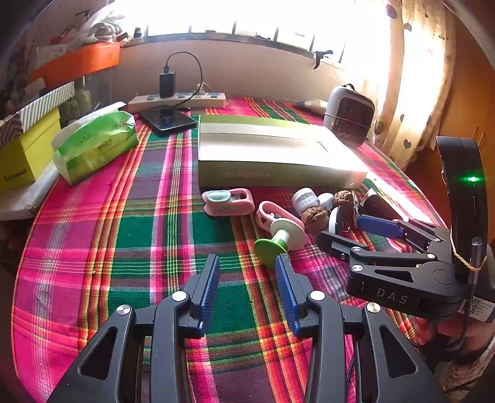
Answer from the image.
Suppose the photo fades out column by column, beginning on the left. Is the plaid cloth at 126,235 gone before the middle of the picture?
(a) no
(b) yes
(b) yes
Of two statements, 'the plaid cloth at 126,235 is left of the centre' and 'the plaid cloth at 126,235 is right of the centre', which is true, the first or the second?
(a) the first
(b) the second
(a) the first
